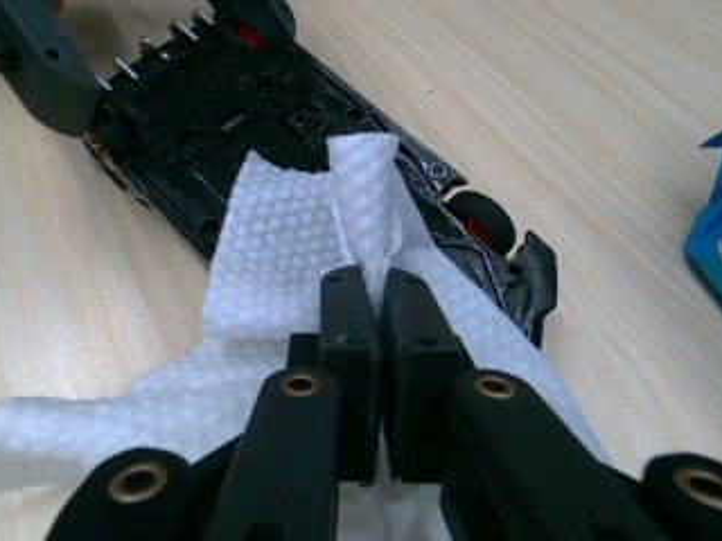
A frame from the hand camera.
pixel (711, 59) or the black toy car at (294, 125) in front: The black toy car at (294, 125).
pixel (109, 355)/pixel (16, 508) closer to camera: Pixel (16, 508).
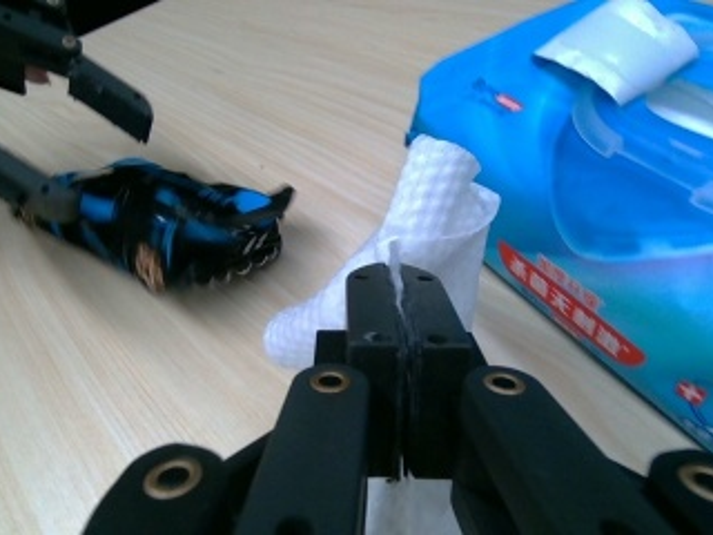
pixel (638, 70) or the blue wipes pack at (651, 224) in front: The blue wipes pack at (651, 224).
pixel (163, 41)/pixel (339, 188) closer to camera: Pixel (339, 188).
